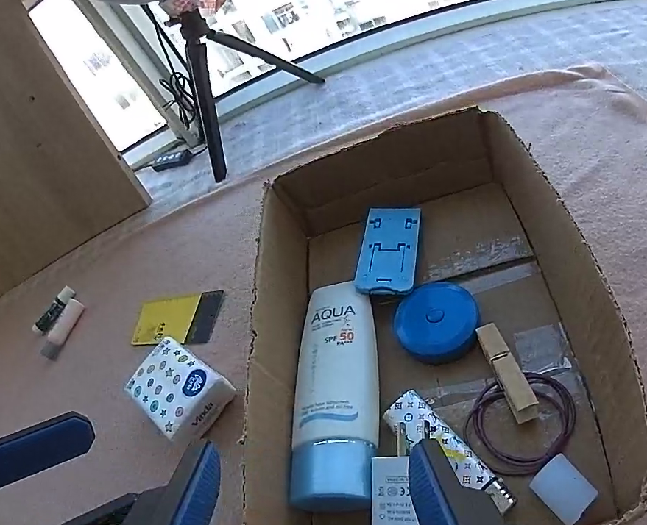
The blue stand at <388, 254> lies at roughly 291 millimetres from the camera.
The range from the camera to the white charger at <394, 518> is 172 millimetres.
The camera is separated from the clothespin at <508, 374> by 206 millimetres.
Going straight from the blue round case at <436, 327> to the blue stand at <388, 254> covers 64 millimetres.
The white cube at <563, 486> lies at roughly 164 millimetres from the camera.
